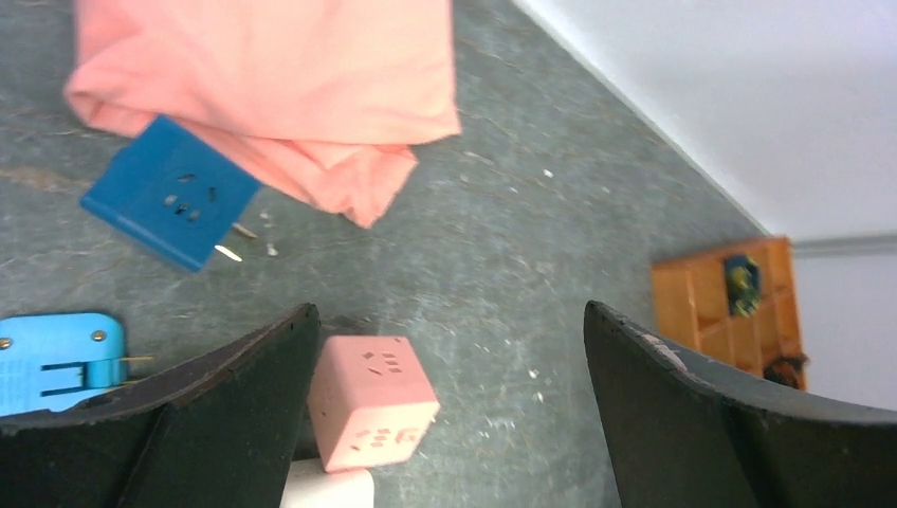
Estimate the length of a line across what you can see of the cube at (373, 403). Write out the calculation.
True span ≈ 8.2 cm
Opposite edges: (362, 335), (383, 464)
Apparent span = √((383 - 362)² + (464 - 335)²) = 131 px
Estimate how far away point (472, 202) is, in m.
0.412
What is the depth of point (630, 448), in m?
0.109
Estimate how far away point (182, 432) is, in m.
0.073
